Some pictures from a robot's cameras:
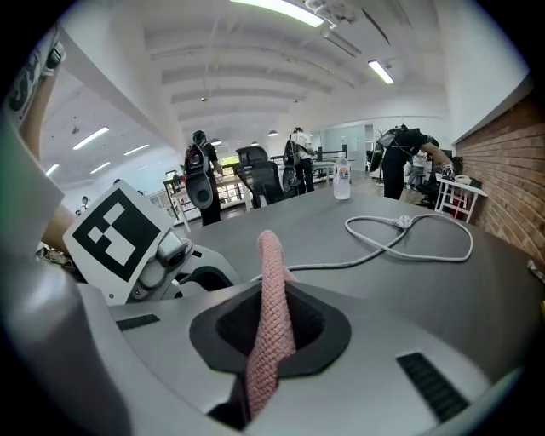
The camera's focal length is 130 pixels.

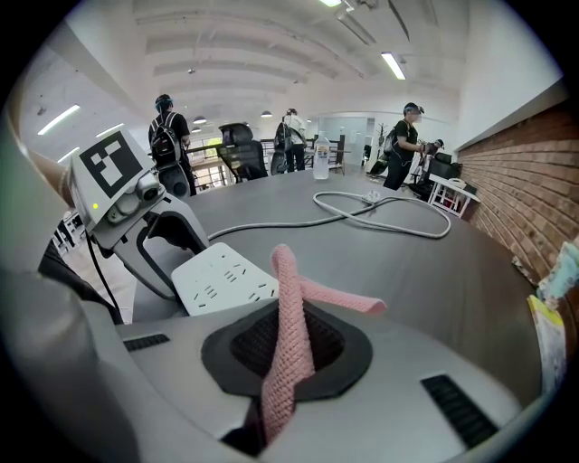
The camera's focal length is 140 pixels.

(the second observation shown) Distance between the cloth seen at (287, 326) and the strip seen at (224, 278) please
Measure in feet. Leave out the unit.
0.3

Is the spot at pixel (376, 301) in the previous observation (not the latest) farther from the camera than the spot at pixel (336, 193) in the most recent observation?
No

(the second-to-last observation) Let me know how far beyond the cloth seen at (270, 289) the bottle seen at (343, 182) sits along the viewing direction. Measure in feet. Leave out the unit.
1.4

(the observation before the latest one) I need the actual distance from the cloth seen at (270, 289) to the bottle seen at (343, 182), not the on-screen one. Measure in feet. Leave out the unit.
1.8

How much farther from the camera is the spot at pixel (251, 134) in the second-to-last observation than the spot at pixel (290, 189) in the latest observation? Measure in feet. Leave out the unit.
13.3

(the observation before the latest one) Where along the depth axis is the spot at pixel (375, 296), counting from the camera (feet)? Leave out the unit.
0.5

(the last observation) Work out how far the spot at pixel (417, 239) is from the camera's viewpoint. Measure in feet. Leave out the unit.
0.7

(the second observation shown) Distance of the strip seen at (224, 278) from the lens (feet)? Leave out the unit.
0.4

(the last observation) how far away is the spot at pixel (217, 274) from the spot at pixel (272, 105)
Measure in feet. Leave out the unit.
19.5

